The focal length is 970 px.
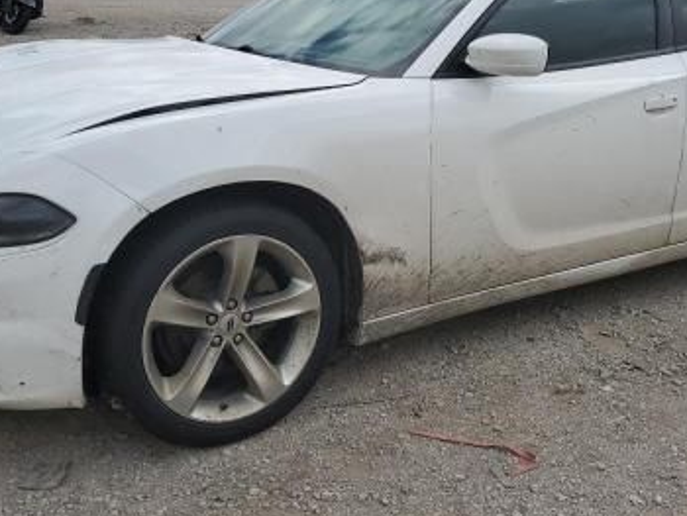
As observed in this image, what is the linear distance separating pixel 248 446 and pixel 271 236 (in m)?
0.65

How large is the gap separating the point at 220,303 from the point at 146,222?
1.11ft

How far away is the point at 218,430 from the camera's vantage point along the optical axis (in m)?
2.97

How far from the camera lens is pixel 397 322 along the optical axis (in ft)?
10.8

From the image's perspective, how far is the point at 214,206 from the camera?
2826mm

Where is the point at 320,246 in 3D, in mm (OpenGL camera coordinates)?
(-69, 37, -3017)

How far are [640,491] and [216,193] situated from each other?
1.50 meters

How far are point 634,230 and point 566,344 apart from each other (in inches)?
20.5

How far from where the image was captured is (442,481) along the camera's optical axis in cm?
287

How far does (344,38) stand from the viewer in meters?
3.49

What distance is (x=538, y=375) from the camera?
349cm

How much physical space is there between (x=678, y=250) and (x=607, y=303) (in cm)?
37

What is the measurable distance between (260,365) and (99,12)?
15105mm

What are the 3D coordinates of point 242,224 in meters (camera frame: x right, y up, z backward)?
(-0.29, 0.10, -2.84)

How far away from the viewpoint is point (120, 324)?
271 centimetres

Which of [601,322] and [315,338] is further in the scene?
[601,322]

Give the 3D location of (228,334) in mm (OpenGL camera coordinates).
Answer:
(-339, -225, -2933)

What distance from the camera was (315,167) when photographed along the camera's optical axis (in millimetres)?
2929

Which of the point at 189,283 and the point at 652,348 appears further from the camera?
the point at 652,348

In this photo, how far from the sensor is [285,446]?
9.97 feet

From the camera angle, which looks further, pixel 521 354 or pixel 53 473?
pixel 521 354
